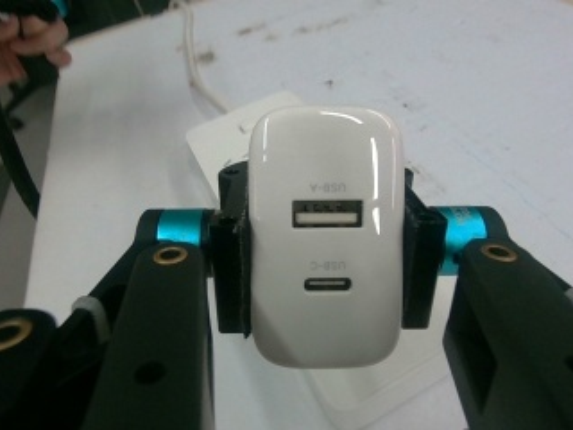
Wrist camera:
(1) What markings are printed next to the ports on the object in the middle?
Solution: Small grey labels reading USB-A and USB-C are printed there, appearing upside down.
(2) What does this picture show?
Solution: A black gripper with shiny blue parts holds a white USB charger above a white table, with a white object and a cable behind it and part of a person's hand at the upper left.
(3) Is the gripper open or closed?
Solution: Closed around an object
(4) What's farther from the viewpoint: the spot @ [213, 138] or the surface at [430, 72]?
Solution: the surface at [430, 72]
